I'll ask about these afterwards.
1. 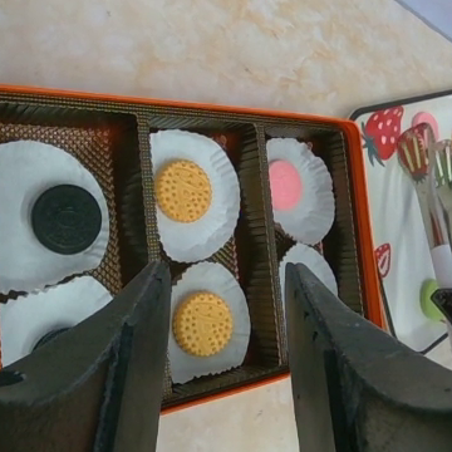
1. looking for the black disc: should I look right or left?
left
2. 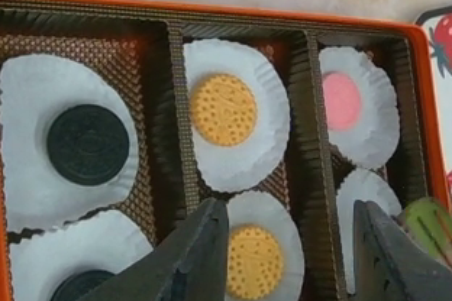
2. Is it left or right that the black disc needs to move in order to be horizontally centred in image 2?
right
